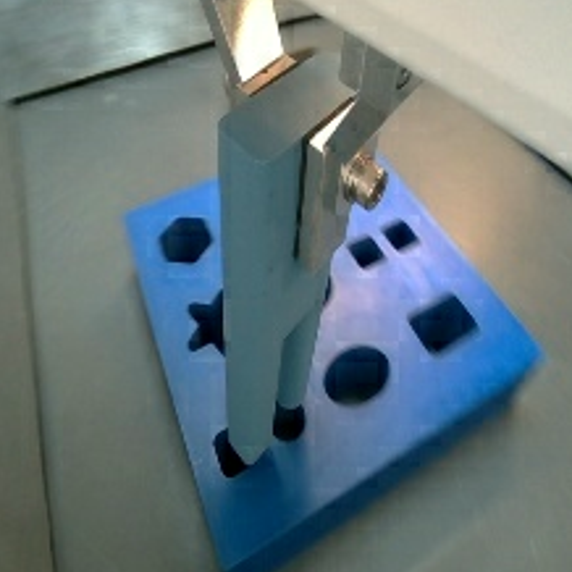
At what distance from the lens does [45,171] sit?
17.56 inches

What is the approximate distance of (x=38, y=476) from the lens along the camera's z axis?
0.267 m

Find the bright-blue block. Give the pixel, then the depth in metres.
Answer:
(331, 502), 0.230 metres

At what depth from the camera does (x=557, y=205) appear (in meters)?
0.443

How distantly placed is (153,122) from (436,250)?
353 millimetres

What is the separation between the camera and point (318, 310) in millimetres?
195

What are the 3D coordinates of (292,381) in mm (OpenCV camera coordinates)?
(3, 38, 220)

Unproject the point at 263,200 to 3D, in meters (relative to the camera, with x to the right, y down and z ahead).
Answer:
(-0.006, -0.018, 0.118)

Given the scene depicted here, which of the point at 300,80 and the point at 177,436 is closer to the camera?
the point at 300,80

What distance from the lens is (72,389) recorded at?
12.23 inches

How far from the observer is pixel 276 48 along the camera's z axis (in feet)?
0.448

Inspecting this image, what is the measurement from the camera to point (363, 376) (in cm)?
30.0

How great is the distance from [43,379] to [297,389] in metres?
0.219

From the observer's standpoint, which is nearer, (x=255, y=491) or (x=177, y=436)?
(x=255, y=491)

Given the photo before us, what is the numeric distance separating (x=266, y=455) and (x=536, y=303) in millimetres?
277

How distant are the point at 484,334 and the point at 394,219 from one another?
100 millimetres

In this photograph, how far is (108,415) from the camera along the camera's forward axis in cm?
30.1

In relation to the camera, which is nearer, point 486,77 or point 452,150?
point 486,77
